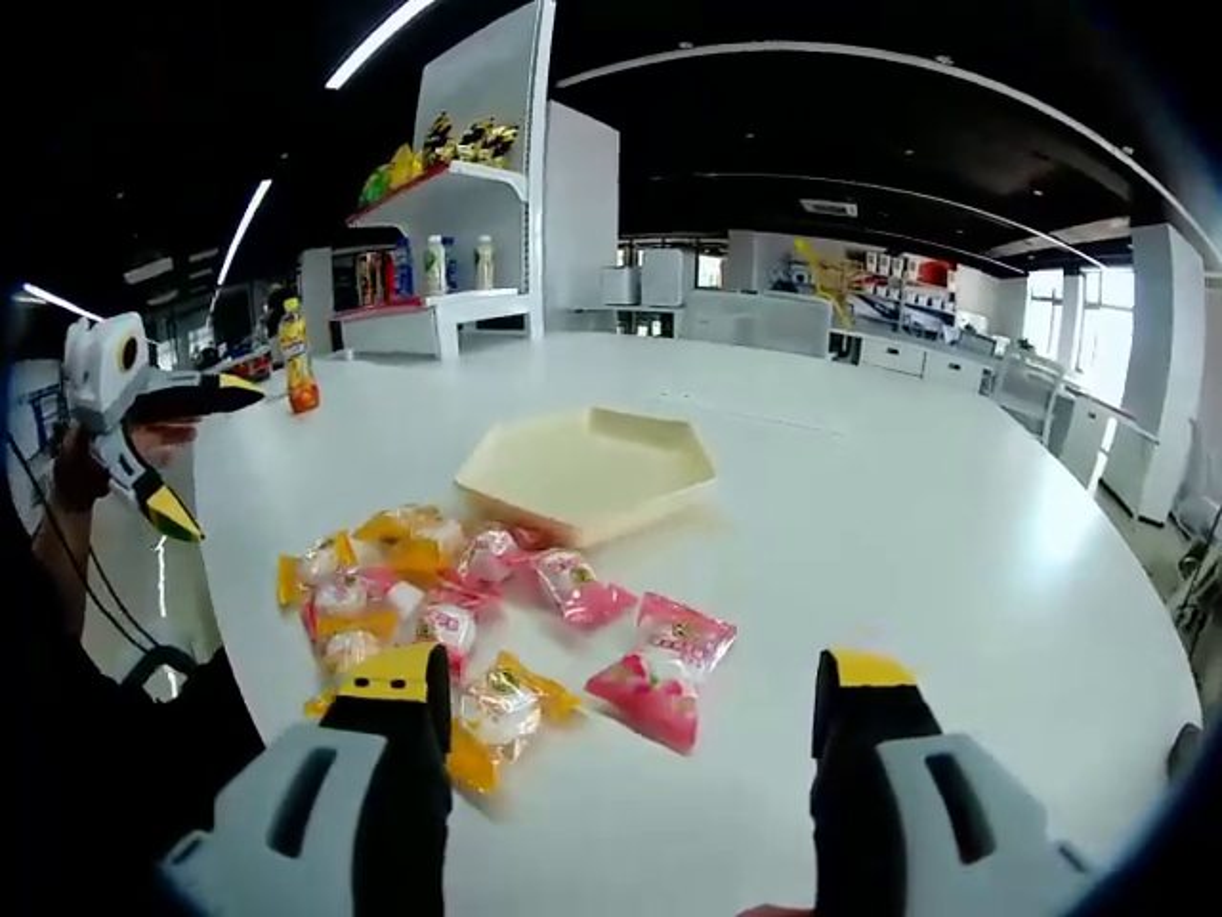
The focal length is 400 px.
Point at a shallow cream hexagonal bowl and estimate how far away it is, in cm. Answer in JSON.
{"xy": [587, 476], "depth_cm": 34.8}
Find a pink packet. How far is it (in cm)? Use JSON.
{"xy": [655, 682], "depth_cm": 15.0}
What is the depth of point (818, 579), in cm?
23.0
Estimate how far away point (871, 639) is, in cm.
17.9
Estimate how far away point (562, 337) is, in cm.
123.3
